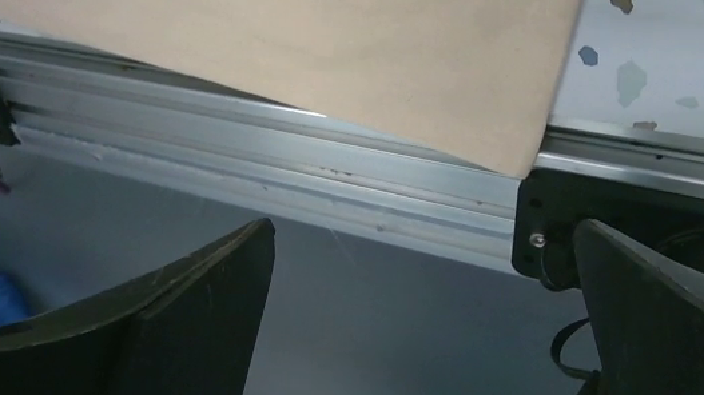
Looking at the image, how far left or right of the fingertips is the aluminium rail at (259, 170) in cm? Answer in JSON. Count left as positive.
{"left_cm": 11.1}

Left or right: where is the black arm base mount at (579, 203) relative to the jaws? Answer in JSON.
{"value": "right"}

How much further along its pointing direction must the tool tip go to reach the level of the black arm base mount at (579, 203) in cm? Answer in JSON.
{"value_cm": 7.3}

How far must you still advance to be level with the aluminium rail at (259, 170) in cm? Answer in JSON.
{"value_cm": 13.7}

